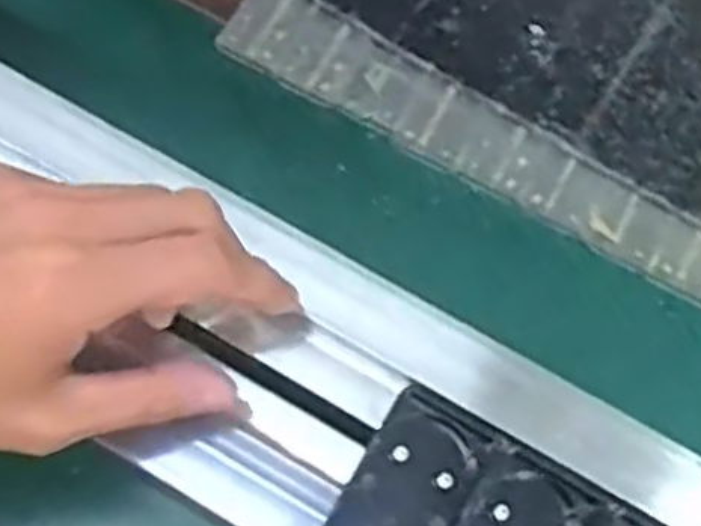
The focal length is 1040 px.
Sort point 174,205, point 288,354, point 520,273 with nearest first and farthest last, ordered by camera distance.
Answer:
point 174,205 < point 288,354 < point 520,273

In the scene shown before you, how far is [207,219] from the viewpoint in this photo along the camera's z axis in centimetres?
34.1

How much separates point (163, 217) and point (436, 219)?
0.182 metres

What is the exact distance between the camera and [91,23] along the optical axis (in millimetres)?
512

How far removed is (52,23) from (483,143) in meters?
0.222

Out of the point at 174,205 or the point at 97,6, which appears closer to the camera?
the point at 174,205

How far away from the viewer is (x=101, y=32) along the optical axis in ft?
1.676

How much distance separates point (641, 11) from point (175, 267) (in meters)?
0.304

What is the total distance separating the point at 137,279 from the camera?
321 mm

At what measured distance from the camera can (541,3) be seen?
51.8 centimetres

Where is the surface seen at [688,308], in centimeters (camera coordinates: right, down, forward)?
(15.3, 2.0, 47.9)

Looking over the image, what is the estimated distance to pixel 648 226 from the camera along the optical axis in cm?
48.6

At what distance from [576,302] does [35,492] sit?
258 millimetres

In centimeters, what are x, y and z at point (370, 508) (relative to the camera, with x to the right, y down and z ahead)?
(0.7, 8.9, 38.3)

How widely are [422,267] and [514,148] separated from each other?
2.84 inches

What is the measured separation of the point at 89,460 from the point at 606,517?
0.219 m

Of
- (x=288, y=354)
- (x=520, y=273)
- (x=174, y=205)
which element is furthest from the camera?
(x=520, y=273)

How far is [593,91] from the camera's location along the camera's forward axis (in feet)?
1.646

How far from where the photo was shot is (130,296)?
1.052 feet

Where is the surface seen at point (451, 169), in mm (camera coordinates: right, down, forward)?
(47, -44, 491)

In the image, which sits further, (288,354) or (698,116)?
(698,116)

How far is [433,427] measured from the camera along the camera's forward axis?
394 millimetres
